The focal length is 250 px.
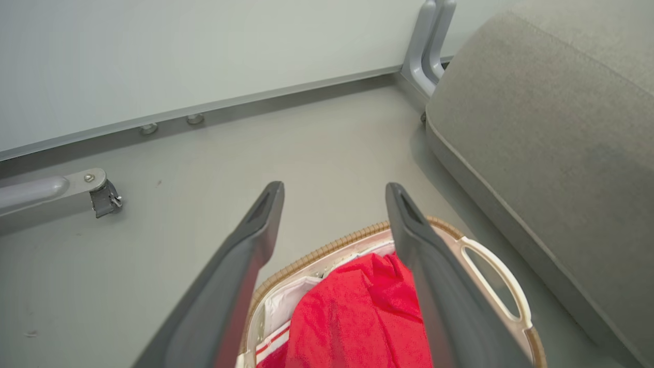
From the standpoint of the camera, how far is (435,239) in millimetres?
79

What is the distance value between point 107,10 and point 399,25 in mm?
580

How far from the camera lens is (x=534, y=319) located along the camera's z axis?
0.419 meters

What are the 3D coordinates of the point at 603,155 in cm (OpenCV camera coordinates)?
(32.9, -3.5, 27.8)

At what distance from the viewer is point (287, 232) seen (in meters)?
0.487

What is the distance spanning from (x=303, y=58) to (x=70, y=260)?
23.87 inches

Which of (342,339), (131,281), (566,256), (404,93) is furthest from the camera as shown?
(404,93)

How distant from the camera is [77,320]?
1.203ft

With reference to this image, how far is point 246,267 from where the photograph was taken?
0.072m

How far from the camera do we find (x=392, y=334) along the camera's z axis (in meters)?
0.291

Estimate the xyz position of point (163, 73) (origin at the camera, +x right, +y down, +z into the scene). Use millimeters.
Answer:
(-310, -211, 472)

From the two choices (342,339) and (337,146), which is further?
(337,146)

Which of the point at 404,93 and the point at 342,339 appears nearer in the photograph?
the point at 342,339

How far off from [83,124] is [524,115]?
76.8cm

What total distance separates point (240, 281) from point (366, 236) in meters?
0.285

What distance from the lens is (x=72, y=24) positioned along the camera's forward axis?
0.360 m

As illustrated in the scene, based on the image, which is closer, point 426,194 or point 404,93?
point 426,194

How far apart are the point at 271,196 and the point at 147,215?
0.513 m

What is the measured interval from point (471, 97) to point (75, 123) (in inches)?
28.66

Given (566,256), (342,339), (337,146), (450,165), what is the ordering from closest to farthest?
(342,339) → (566,256) → (450,165) → (337,146)

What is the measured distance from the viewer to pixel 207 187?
534 mm

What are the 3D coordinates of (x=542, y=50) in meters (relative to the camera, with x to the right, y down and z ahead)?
(0.287, -0.178, 0.322)

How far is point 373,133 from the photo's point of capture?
672 millimetres
